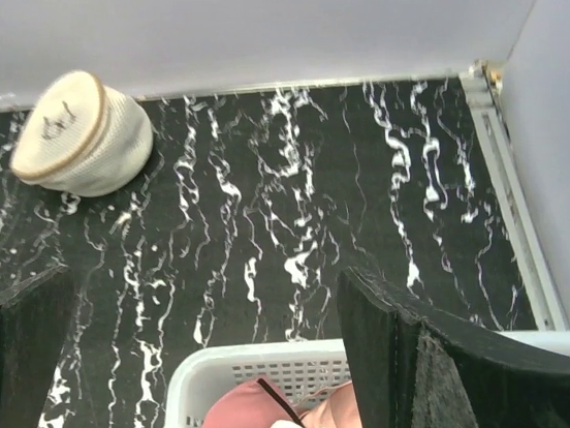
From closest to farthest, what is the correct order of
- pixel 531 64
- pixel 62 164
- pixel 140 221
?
pixel 62 164, pixel 140 221, pixel 531 64

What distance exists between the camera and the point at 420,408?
3.56 inches

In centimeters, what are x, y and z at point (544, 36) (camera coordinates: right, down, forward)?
(30.2, -20.8, 56.8)

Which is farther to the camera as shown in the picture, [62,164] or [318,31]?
[318,31]

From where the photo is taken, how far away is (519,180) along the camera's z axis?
22.94 inches

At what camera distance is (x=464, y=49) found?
0.655m

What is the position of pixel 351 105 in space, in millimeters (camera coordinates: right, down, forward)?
(90, -149, 640)

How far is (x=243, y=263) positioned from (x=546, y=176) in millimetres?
366

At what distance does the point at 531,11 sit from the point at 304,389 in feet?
1.777

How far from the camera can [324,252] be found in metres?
0.522

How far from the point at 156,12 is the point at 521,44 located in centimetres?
48.0

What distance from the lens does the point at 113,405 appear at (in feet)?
1.429

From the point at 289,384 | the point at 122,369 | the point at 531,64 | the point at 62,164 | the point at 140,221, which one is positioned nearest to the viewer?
the point at 289,384

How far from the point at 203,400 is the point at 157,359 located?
120 mm

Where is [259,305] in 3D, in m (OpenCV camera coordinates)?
(-0.029, 0.100, 0.490)

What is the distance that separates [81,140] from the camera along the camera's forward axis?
20.12 inches

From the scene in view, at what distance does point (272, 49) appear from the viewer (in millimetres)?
638

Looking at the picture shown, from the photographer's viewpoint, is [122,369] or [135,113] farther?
[135,113]

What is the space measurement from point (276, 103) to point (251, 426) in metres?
0.436

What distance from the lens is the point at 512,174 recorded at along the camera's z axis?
58.2 centimetres

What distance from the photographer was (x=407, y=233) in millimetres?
533

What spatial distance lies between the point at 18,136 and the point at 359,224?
20.42 inches

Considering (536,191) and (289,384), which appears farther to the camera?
(536,191)
